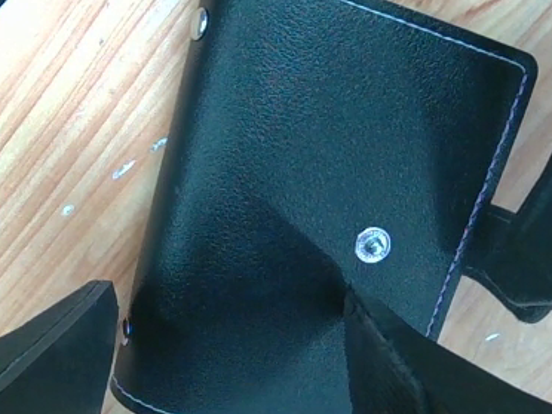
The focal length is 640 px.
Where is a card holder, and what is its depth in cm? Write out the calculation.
Position in the image: (352, 104)
Endpoints: (159, 176), (458, 262)
Span in the image = sqrt((458 - 159)^2 + (262 - 176)^2) = 311 px
Real span ≈ 7.3 cm
Distance = focal length * real span / span in the image = 640 * 7.3 / 311 = 15.0 cm
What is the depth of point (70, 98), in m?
0.15
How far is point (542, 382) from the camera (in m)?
0.20
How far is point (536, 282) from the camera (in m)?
0.14
